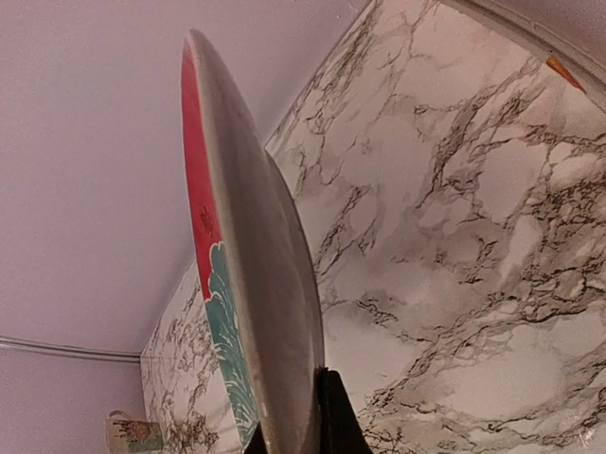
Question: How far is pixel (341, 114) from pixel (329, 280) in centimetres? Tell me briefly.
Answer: Roughly 16.4 cm in a straight line.

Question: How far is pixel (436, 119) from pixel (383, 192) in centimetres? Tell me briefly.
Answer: Roughly 7.2 cm in a straight line.

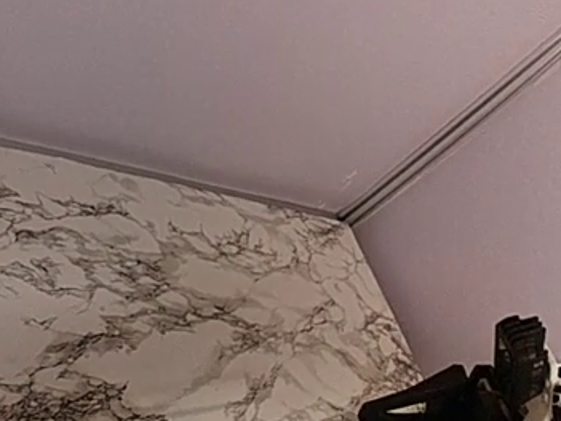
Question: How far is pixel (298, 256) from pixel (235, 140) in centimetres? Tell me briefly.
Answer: Roughly 21.1 cm in a straight line.

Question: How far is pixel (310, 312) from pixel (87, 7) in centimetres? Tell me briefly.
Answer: Roughly 50.7 cm in a straight line.

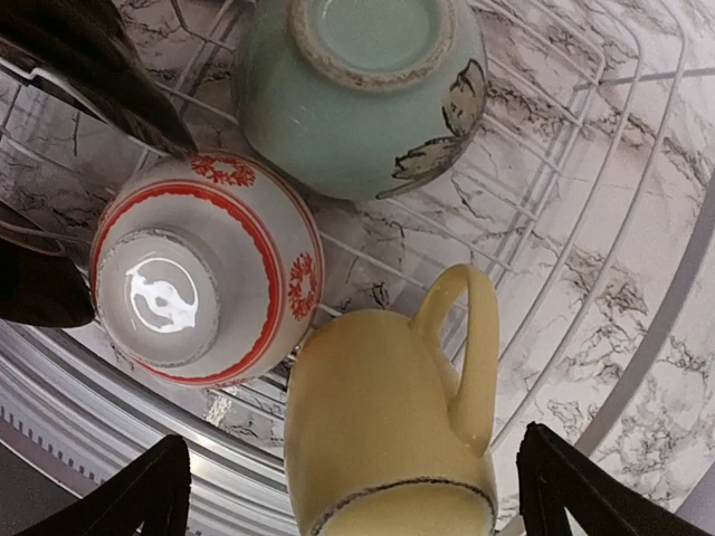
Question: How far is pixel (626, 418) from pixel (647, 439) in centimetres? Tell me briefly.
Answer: Roughly 5.3 cm in a straight line.

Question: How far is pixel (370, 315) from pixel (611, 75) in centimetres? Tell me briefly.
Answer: Roughly 21.8 cm in a straight line.

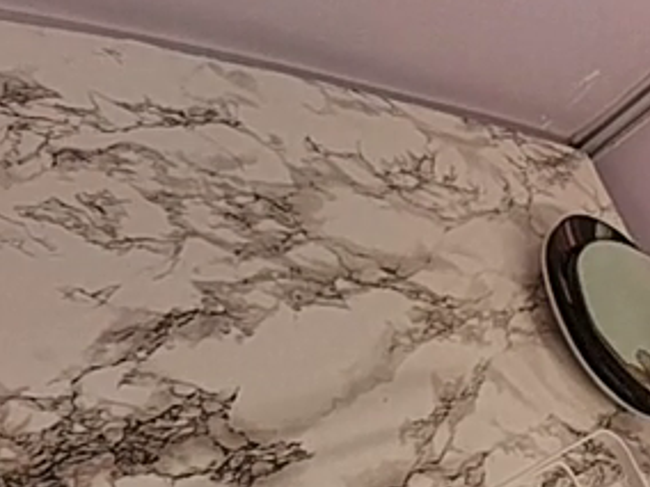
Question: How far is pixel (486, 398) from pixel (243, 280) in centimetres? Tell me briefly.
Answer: Roughly 20.5 cm in a straight line.

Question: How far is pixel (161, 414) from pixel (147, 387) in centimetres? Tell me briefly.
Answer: Roughly 1.7 cm in a straight line.

